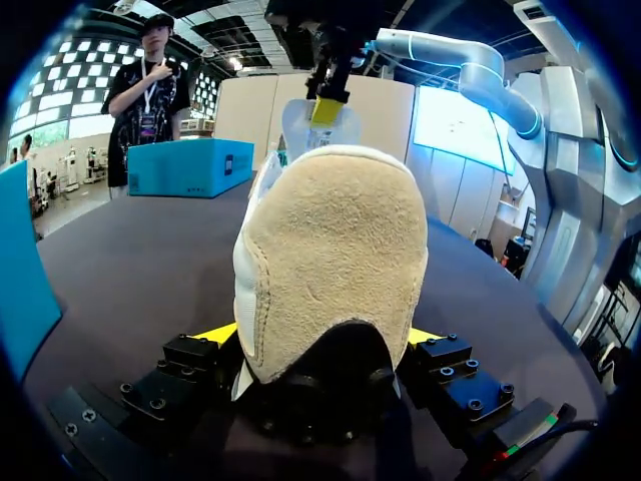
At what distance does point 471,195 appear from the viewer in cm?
211.4

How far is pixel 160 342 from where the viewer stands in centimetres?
10.6

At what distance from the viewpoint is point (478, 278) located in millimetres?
265

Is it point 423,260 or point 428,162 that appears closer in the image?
point 423,260

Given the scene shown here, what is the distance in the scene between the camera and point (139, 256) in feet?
0.619

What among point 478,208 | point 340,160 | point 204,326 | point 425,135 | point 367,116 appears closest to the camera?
point 340,160

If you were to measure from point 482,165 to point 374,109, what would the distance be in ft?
4.977

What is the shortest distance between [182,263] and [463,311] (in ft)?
1.028

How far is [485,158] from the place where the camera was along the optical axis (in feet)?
4.396

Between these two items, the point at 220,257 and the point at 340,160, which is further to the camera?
the point at 220,257

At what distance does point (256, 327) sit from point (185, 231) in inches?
10.77

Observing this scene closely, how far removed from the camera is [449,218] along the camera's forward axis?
2.286 meters

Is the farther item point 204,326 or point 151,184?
point 151,184

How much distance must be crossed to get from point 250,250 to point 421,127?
2.223m

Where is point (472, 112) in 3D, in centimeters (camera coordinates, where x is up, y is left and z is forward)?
(121.2, -140.1, 125.8)

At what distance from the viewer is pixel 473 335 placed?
152 millimetres

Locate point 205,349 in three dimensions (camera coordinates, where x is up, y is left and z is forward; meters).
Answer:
(-0.039, 0.042, 0.064)

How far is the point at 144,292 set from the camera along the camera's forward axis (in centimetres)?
14.2

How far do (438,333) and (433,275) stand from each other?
11.8cm

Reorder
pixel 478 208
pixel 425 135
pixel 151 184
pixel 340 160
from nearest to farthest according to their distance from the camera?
1. pixel 340 160
2. pixel 151 184
3. pixel 425 135
4. pixel 478 208

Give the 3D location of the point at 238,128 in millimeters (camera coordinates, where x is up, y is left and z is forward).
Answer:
(1464, 1000, 2234)

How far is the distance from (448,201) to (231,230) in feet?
8.566

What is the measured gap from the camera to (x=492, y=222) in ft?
7.337
